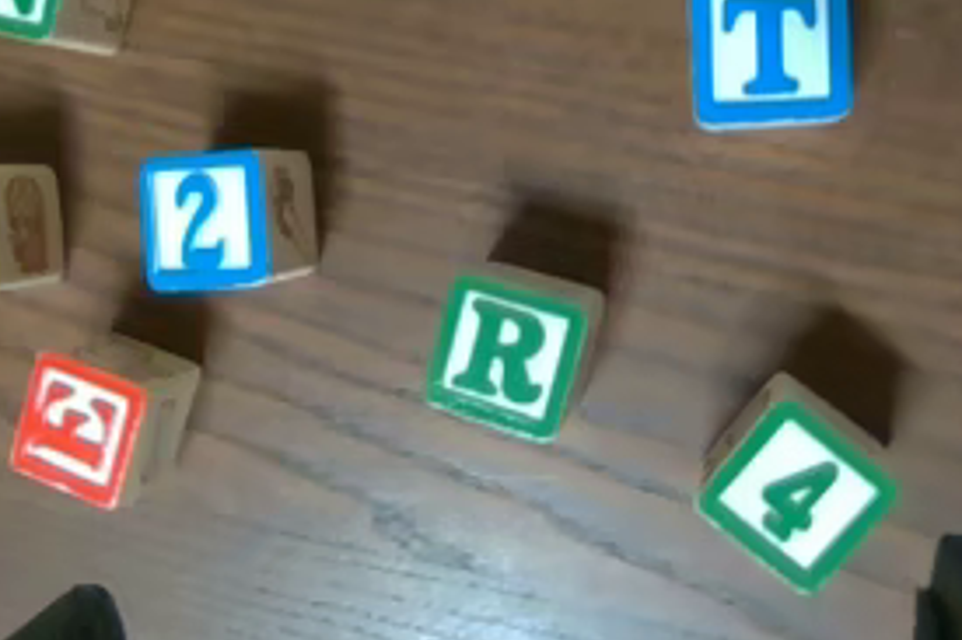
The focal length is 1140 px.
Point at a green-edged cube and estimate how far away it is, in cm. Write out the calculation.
Pixel: (515, 340)
Edges: (493, 426), (533, 274)
Size in the image = sqrt((533 - 493)^2 + (426 - 274)^2) = 157 px
Real size: about 3.3 cm
Depth = focal length * real size / size in the image = 1140 * 3.3 / 157 = 24.0 cm
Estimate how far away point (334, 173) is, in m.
0.276
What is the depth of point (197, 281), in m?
0.253
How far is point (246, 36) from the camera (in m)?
0.279
